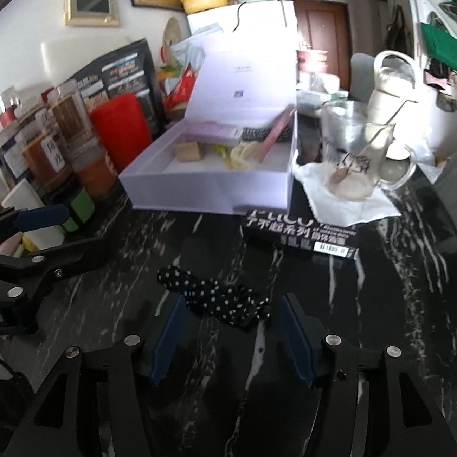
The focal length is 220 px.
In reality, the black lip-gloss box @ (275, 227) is 3.0 centimetres wide.
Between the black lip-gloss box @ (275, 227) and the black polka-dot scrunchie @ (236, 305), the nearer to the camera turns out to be the black polka-dot scrunchie.
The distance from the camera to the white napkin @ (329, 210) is 22.9 centimetres.
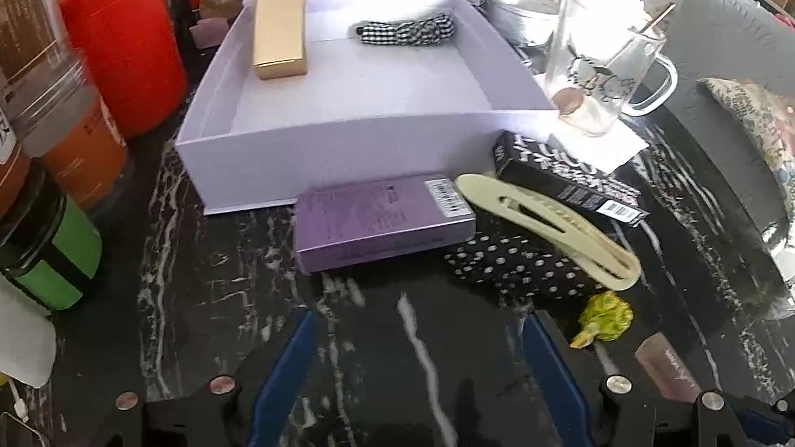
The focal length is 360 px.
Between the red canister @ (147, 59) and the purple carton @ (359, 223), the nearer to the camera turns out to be the purple carton.
